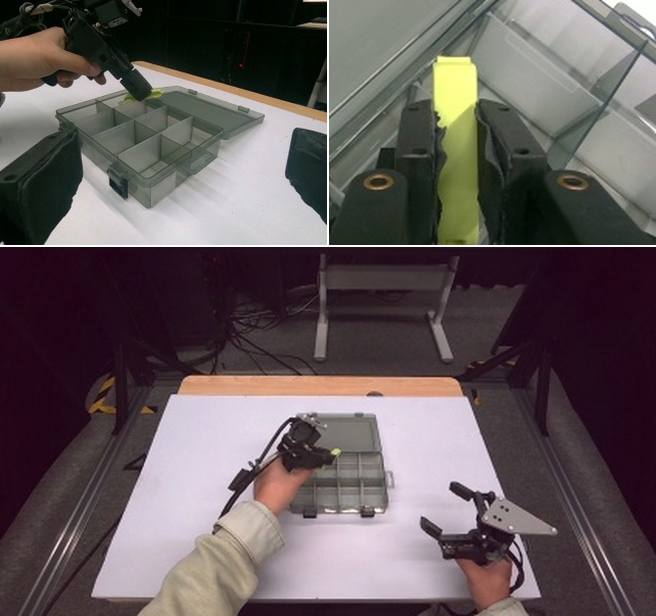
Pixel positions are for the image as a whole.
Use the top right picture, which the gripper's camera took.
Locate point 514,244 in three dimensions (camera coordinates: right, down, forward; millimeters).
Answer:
(5, 29, 83)

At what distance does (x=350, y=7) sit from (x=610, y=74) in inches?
5.39

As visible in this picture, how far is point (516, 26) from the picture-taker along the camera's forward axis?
0.21 metres

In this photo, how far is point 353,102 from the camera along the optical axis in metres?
0.15

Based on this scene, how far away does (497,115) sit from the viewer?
0.311 ft

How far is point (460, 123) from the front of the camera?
0.313 feet

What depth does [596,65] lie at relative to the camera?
0.20 m

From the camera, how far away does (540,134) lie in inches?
7.26

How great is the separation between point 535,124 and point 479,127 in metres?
0.09

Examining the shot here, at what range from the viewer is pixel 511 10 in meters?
0.20

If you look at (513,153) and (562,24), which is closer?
(513,153)

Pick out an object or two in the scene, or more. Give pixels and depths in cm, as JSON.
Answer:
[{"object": "yellow-green plastic clip", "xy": [457, 163], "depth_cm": 9.5}]

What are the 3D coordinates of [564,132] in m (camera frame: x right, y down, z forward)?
(0.034, 0.005, 0.176)

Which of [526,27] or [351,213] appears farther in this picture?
[526,27]

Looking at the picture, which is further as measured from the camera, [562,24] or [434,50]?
[562,24]

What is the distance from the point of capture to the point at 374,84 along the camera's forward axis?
16.1 centimetres

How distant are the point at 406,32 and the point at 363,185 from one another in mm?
127
